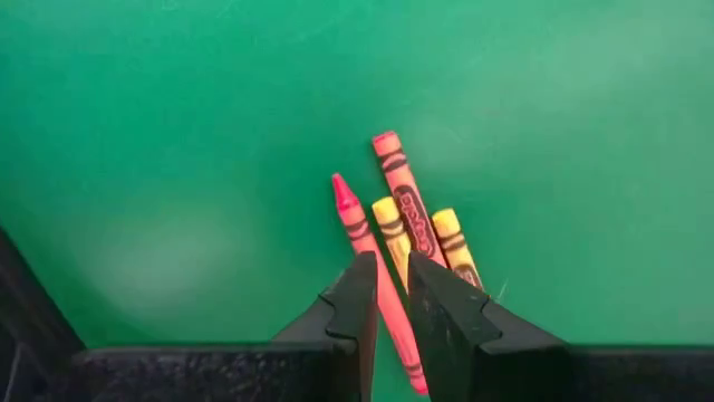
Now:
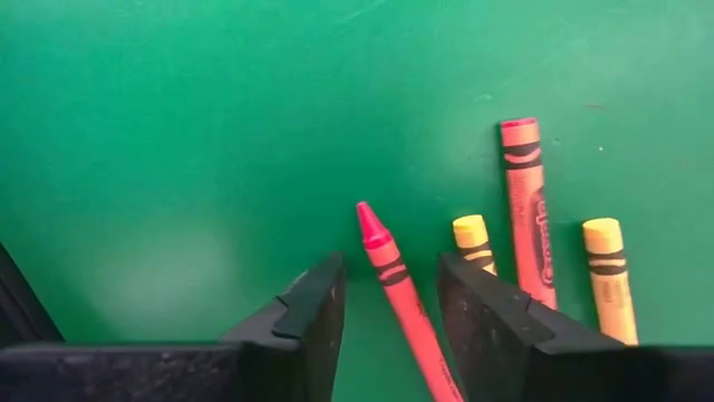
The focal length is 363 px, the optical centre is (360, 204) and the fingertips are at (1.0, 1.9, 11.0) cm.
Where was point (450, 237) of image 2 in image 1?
[371, 215]
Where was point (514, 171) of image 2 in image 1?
[390, 171]
